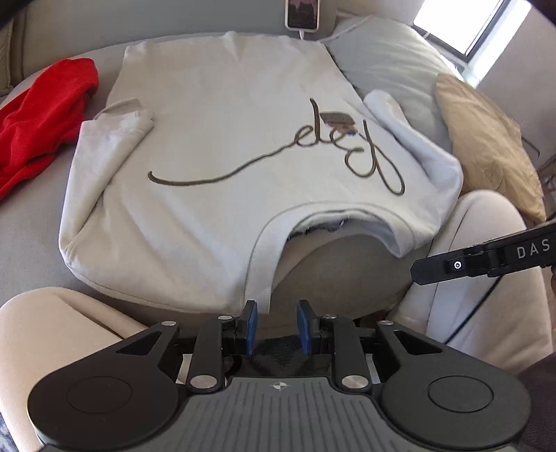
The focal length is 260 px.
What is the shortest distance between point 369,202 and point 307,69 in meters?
0.298

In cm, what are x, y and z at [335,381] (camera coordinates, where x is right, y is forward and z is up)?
(1.5, 6.1, -3.7)

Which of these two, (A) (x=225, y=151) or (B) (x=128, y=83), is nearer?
(A) (x=225, y=151)

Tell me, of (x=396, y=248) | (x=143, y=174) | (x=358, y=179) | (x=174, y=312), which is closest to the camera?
(x=174, y=312)

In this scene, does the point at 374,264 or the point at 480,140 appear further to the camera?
the point at 480,140

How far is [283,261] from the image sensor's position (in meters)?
0.190

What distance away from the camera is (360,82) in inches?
15.40

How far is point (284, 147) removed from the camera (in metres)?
0.246

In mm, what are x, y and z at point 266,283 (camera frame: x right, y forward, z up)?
(-10, 183, -28)

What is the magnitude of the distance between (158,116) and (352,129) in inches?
9.12

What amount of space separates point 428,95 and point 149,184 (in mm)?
443

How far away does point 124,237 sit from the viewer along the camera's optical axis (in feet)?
0.540

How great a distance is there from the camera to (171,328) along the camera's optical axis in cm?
8.8

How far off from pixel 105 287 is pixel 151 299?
38mm

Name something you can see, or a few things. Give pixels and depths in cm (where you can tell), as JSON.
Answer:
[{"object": "tan cushion", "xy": [487, 138], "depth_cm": 25.4}, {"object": "grey cushion", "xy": [31, 216]}, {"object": "cream sweatshirt", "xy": [222, 115], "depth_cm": 26.1}, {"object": "grey pillow", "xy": [389, 66], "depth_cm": 37.8}, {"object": "phone", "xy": [302, 13]}, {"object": "crumpled red garment", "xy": [41, 118]}]

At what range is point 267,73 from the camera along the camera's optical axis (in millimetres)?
335

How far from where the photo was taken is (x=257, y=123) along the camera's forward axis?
263 mm

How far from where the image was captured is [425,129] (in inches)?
12.40
